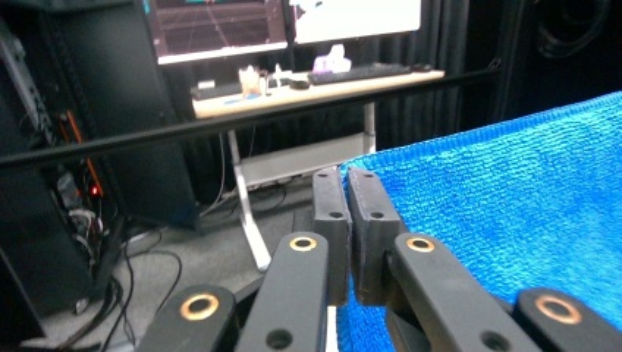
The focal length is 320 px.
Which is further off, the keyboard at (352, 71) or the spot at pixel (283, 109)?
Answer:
keyboard at (352, 71)
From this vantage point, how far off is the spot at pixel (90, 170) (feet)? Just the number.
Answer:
5.2
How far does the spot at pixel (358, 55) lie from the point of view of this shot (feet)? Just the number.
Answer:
6.2
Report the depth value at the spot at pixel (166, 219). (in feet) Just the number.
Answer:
5.1
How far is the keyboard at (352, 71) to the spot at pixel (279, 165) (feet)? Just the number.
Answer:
1.9
